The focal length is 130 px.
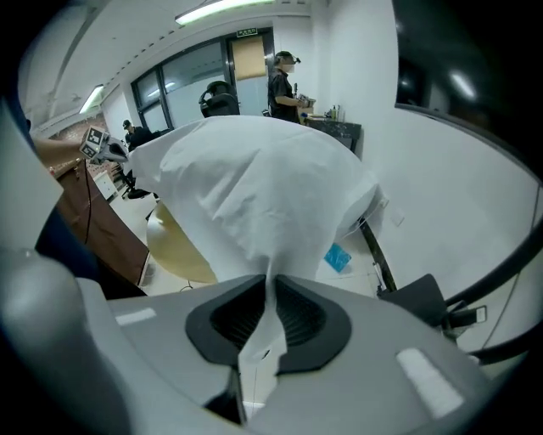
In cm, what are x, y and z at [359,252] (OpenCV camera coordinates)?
(75.0, 34.3, 93.2)

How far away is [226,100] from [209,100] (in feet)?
0.51

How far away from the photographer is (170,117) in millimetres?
2208

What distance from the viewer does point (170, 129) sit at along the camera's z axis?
2381 mm

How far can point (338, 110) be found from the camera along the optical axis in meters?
1.22

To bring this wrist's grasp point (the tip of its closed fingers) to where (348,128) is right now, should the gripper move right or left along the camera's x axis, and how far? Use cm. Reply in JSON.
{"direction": "right", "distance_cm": 72.7}

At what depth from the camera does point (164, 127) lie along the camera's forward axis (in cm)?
234.9

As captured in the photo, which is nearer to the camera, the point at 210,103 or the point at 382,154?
the point at 210,103

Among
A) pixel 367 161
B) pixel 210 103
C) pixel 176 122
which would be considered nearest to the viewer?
pixel 210 103

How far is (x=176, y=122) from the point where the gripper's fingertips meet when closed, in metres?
3.91

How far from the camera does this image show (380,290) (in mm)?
665

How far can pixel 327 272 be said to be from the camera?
0.86 metres

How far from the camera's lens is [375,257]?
84.7cm

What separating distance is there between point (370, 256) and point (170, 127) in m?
4.44

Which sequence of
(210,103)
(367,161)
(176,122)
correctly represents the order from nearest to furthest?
(210,103)
(367,161)
(176,122)

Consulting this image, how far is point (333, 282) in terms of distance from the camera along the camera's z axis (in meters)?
0.80

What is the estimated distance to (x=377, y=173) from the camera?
0.83 meters

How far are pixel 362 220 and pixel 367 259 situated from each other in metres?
0.36

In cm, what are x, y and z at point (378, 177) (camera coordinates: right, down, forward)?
(86.1, -27.5, 82.3)

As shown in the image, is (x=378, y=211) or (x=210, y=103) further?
(x=378, y=211)

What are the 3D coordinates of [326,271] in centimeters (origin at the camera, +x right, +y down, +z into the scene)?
(41.5, 44.5, 86.7)

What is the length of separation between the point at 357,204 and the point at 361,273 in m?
0.54

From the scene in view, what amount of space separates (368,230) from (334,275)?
521 mm

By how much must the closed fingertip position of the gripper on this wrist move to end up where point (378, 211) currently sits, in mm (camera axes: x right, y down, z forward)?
(869, -56, 737)

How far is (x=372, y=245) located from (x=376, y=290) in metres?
0.38
